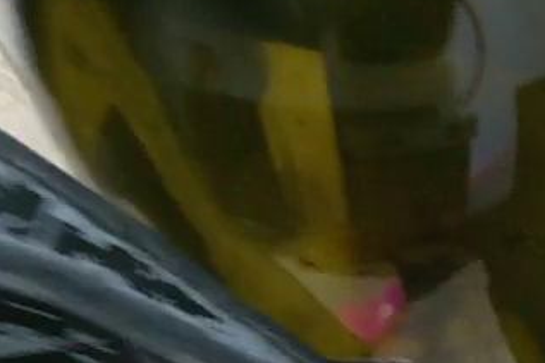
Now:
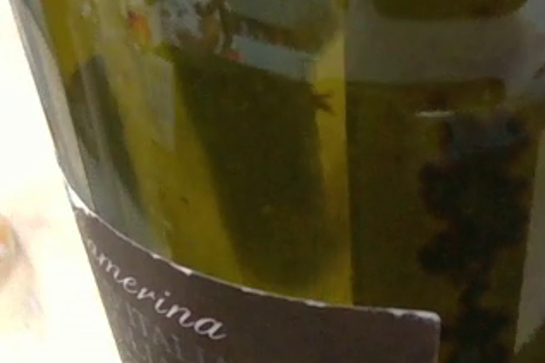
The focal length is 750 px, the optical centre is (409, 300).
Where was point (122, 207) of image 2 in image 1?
moved
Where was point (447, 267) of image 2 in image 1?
moved
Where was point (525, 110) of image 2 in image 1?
moved
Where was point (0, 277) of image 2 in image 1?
hidden
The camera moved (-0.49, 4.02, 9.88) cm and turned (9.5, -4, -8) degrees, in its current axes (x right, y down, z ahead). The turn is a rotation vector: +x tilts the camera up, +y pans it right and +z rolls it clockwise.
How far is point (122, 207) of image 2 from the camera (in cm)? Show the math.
In image 1: it moved, so can't triangulate
Depth by eye ~ 6.4 cm
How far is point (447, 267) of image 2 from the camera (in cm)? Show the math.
In image 1: it moved, so can't triangulate
Depth by eye ~ 6.0 cm
